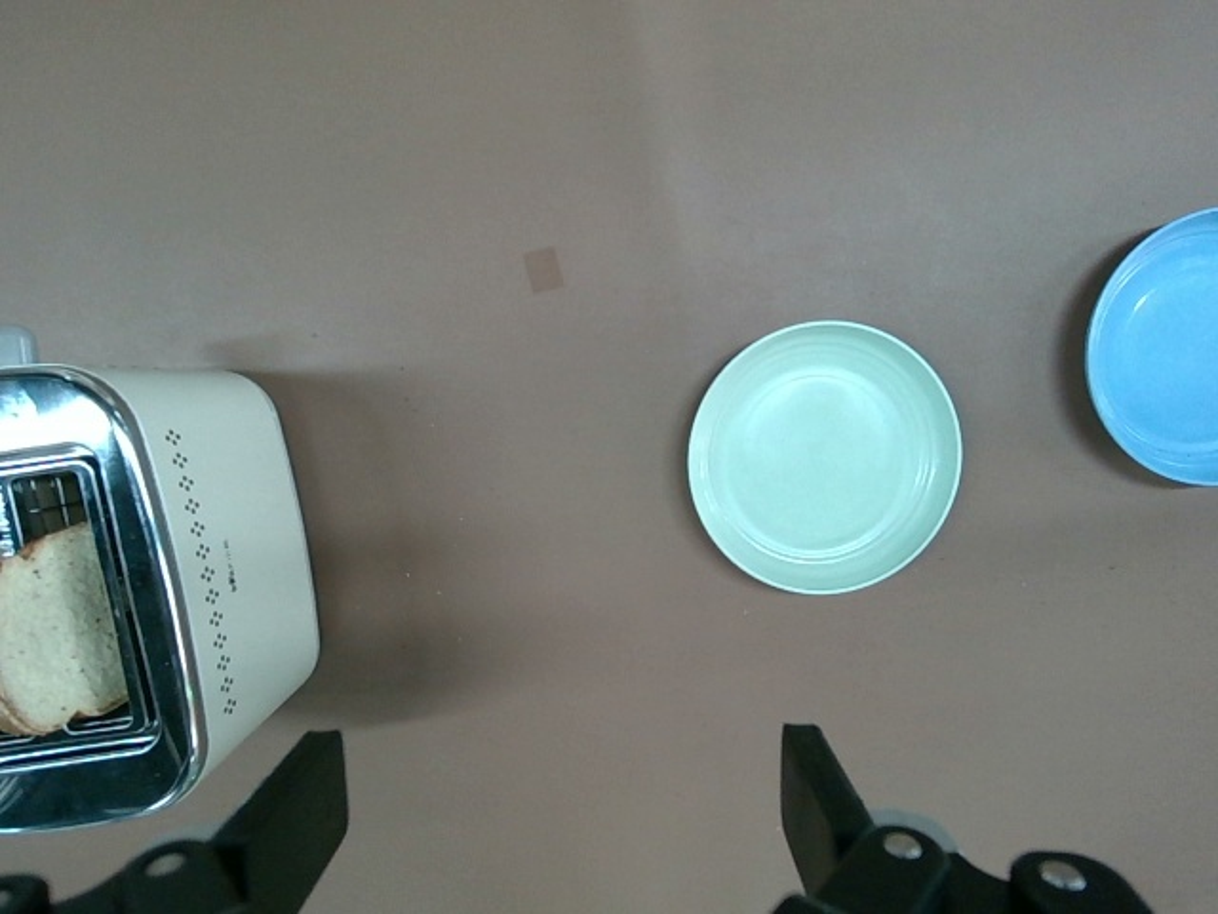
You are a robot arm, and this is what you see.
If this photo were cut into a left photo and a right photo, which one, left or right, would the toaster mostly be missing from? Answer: right
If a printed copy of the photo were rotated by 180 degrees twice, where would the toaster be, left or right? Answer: left
